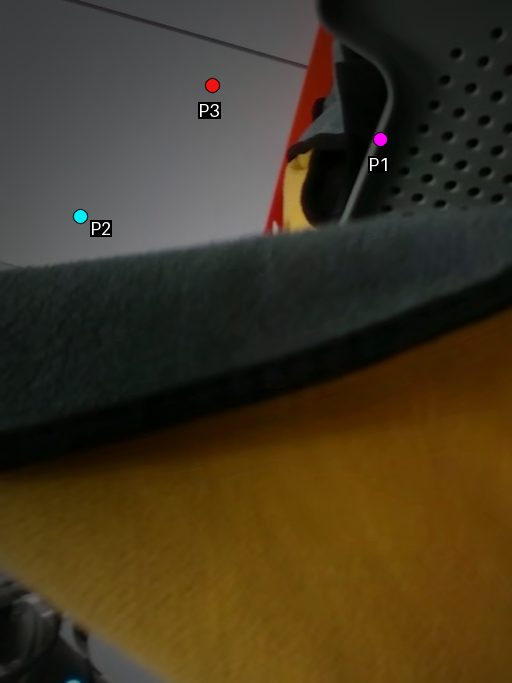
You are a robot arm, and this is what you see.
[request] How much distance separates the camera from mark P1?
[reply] ~25.9cm.
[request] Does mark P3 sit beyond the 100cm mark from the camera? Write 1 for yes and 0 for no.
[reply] 0
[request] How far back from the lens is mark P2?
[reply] ~76.2cm.
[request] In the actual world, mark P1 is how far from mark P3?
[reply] ~35.9cm.
